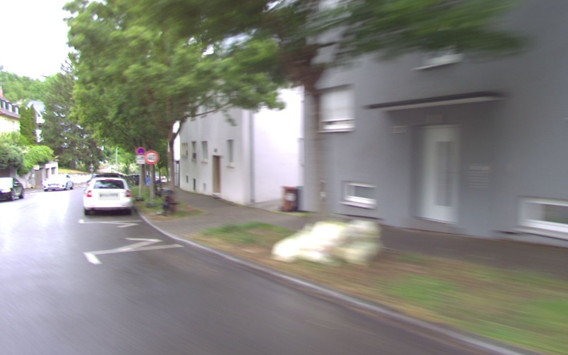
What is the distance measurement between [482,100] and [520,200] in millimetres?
1919

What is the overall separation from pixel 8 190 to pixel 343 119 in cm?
2302

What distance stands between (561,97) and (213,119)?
18625 millimetres

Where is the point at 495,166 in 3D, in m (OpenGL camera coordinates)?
(3.91, 0.19, -7.35)

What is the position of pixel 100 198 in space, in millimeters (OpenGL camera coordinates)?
(-6897, -778, -15425)

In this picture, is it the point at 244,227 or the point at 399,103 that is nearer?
the point at 399,103

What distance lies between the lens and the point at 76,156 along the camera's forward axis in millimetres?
77051

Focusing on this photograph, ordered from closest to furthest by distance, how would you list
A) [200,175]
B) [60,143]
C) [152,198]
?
[152,198], [200,175], [60,143]

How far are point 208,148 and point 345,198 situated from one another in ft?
49.4

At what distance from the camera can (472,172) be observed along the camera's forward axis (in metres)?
7.74

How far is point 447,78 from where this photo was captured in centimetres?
815

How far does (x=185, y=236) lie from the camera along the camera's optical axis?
10.0m

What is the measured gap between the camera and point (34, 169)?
154 feet

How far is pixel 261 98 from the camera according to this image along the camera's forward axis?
15.2 metres

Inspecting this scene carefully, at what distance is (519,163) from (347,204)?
4659 millimetres

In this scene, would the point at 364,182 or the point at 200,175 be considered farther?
the point at 200,175

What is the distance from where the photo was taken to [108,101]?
69.4 feet

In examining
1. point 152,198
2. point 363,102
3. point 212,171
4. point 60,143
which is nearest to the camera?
point 363,102

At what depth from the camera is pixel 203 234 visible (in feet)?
32.3

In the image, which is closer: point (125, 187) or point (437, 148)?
point (437, 148)

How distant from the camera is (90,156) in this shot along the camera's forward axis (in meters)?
76.9

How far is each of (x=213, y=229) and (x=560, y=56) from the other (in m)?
7.87

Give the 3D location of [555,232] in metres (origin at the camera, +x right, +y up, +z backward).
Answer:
(4.48, -0.88, -6.53)
